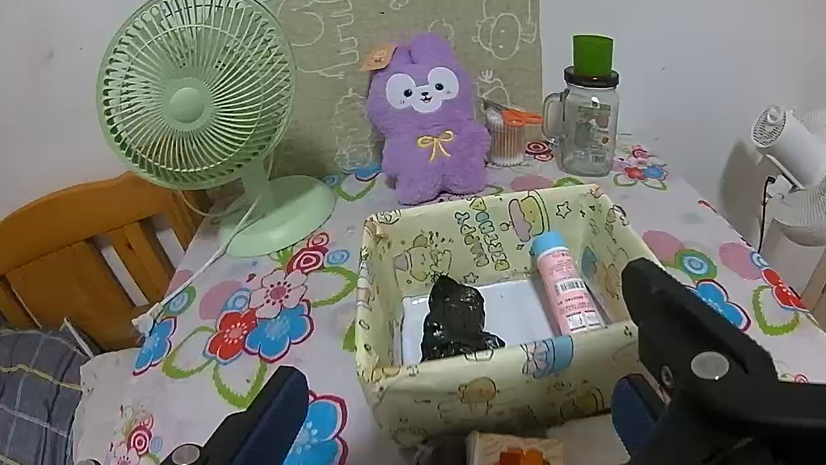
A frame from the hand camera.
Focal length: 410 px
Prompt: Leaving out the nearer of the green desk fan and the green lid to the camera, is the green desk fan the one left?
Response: No.

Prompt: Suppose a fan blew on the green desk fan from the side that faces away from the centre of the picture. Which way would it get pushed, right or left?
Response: Right.

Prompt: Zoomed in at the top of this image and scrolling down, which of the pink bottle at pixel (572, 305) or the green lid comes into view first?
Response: The green lid.

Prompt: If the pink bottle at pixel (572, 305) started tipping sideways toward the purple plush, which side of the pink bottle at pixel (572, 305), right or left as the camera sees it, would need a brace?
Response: Left.

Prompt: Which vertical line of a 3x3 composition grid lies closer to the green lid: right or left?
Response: Right.

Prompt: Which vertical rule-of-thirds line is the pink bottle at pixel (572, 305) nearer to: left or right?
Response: Right.

